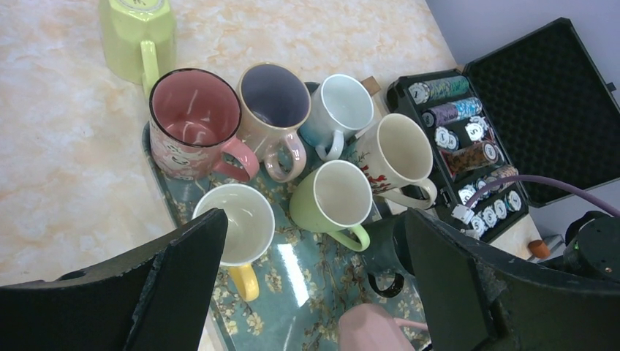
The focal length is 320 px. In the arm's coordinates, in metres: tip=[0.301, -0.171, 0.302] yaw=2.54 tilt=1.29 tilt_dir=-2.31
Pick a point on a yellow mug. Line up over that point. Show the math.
Yellow mug: at (138, 22)
Where the gripper would land: (233, 260)
Offset right in the image ≈ -0.126 m
Offset up in the image ≈ 0.233 m
Image right, in the arm's axes = (cos(yaw), sin(yaw)) = (cos(2.54), sin(2.54)) = (-0.824, 0.566)
Image up, in the arm's axes = (-sin(yaw), cos(yaw)) = (-0.566, -0.824)
Move = offset right * image right + offset up * image up = -0.126 * (-0.824, 0.566) + 0.233 * (-0.566, -0.824) = (-0.028, -0.263) m
Goal = tip + move = (0.301, -0.171) + (-0.028, -0.263) = (0.273, -0.434) m
Distance to move = sqrt((-0.028)^2 + (-0.263)^2) = 0.264 m
Lined up to begin with (within 0.02 m)? 0.264 >= 0.02, so no
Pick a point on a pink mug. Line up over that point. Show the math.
Pink mug: at (194, 105)
Where the gripper would land: (233, 260)
Offset right in the image ≈ -0.057 m
Offset up in the image ≈ 0.180 m
Image right, in the arm's axes = (cos(yaw), sin(yaw)) = (cos(2.54), sin(2.54)) = (-0.824, 0.566)
Image up, in the arm's axes = (-sin(yaw), cos(yaw)) = (-0.566, -0.824)
Move = offset right * image right + offset up * image up = -0.057 * (-0.824, 0.566) + 0.180 * (-0.566, -0.824) = (-0.055, -0.181) m
Goal = tip + move = (0.301, -0.171) + (-0.055, -0.181) = (0.246, -0.352) m
Distance to move = sqrt((-0.055)^2 + (-0.181)^2) = 0.189 m
Lined up to begin with (within 0.02 m)? 0.189 >= 0.02, so no
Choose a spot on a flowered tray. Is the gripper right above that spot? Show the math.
Flowered tray: at (313, 281)
Where the gripper would land: (233, 260)
Offset right in the image ≈ 0.132 m
Offset up in the image ≈ -0.008 m
Image right, in the arm's axes = (cos(yaw), sin(yaw)) = (cos(2.54), sin(2.54)) = (-0.824, 0.566)
Image up, in the arm's axes = (-sin(yaw), cos(yaw)) = (-0.566, -0.824)
Move = offset right * image right + offset up * image up = 0.132 * (-0.824, 0.566) + (-0.008) * (-0.566, -0.824) = (-0.104, 0.081) m
Goal = tip + move = (0.301, -0.171) + (-0.104, 0.081) = (0.197, -0.090) m
Distance to move = sqrt((-0.104)^2 + 0.081^2) = 0.132 m
Lined up (within 0.02 m)? 0.132 >= 0.02, so no
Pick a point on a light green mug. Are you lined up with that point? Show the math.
Light green mug: at (324, 217)
Where the gripper would land: (233, 260)
Offset right in the image ≈ 0.096 m
Offset up in the image ≈ 0.053 m
Image right, in the arm's axes = (cos(yaw), sin(yaw)) = (cos(2.54), sin(2.54)) = (-0.824, 0.566)
Image up, in the arm's axes = (-sin(yaw), cos(yaw)) = (-0.566, -0.824)
Move = offset right * image right + offset up * image up = 0.096 * (-0.824, 0.566) + 0.053 * (-0.566, -0.824) = (-0.109, 0.011) m
Goal = tip + move = (0.301, -0.171) + (-0.109, 0.011) = (0.192, -0.160) m
Distance to move = sqrt((-0.109)^2 + 0.011^2) = 0.110 m
Lined up (within 0.02 m)? 0.110 >= 0.02, so no
